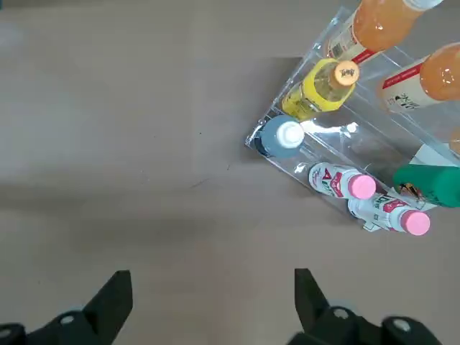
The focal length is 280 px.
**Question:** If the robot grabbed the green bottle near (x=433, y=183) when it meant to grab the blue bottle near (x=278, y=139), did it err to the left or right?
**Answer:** right

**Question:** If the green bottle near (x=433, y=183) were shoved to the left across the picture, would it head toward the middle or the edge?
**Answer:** the middle

